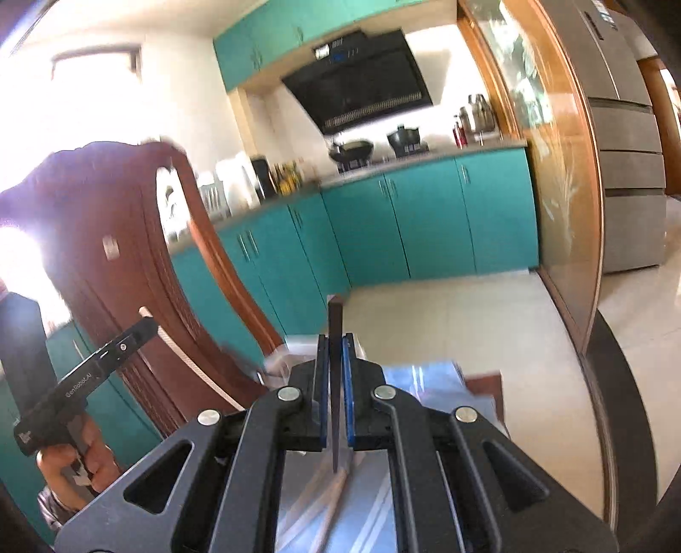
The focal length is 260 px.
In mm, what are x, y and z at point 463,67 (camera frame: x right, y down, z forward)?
(917, -1511, 1274)

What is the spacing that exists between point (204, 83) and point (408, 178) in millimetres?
1639

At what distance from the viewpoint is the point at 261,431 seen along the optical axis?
63 mm

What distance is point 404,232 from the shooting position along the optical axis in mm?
1507

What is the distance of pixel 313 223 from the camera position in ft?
4.891

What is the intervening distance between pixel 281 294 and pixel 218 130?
129.8 cm

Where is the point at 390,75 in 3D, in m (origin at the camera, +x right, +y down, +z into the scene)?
(0.360, -1.332, 1.329)

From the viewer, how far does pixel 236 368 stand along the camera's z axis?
0.397m

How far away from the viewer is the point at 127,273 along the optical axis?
0.933 ft

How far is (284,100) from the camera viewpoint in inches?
73.86

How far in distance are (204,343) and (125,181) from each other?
0.970ft

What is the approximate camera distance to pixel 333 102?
1588 millimetres

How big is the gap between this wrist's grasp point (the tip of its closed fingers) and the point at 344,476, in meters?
0.294

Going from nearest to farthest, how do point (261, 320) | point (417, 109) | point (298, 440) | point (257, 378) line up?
point (298, 440), point (257, 378), point (261, 320), point (417, 109)

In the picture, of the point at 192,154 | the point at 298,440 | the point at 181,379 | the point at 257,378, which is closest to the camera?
the point at 298,440

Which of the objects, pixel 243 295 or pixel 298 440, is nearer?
pixel 298 440

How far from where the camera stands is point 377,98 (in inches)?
59.70

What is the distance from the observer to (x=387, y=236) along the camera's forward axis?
156.0 centimetres

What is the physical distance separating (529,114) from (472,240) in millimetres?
807

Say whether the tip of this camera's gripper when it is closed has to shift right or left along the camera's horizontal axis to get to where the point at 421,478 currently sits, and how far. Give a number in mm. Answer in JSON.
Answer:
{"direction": "right", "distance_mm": 19}

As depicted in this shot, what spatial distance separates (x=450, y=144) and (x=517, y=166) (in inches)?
25.14

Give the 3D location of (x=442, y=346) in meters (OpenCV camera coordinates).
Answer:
(0.476, 0.316, 1.078)

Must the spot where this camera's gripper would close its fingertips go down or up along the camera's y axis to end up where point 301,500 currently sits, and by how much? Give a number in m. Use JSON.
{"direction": "down", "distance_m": 0.281}

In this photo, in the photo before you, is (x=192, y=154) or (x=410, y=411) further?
(x=192, y=154)

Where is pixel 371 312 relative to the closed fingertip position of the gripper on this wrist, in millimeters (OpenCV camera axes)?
(206, 180, 1413)

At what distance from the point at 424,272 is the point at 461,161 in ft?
2.345

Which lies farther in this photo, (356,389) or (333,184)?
(333,184)
